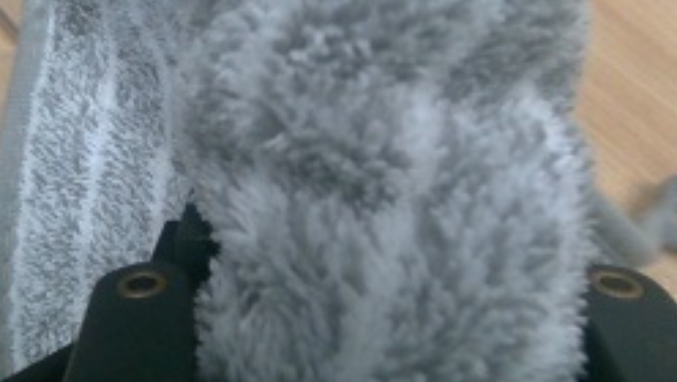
Q1. what's the real distance the grey cloth at (367, 99) to the surface at (438, 312)
Give it in centimetres.
A1. 2.5 cm

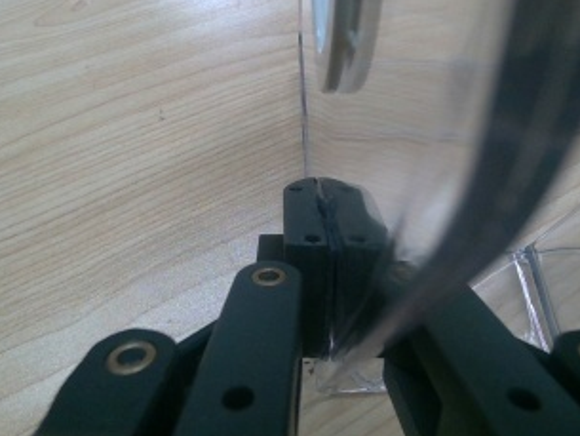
Q2. what's the real distance the surface at (267, 218) to the surface at (37, 231)
Give it in centimetres.
A2. 8.8 cm

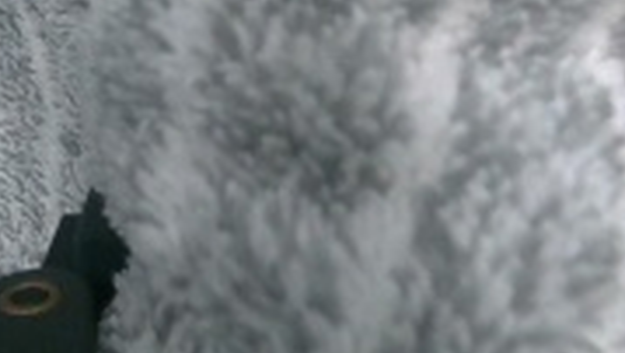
Q3. what's the real distance the surface at (452, 71) to the surface at (403, 131)
Give it in centimetres.
A3. 0.7 cm

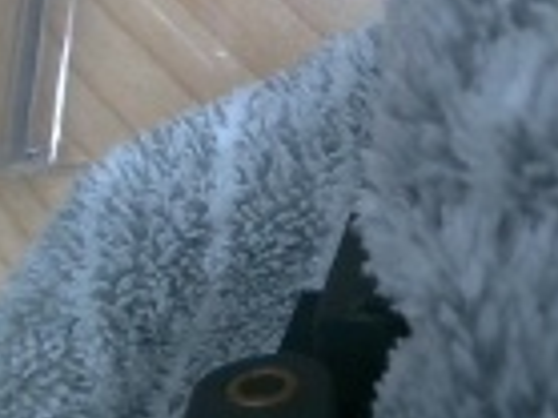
Q4. what's the real distance the surface at (230, 223) to the surface at (295, 239)
Give it in centimetres.
A4. 0.7 cm

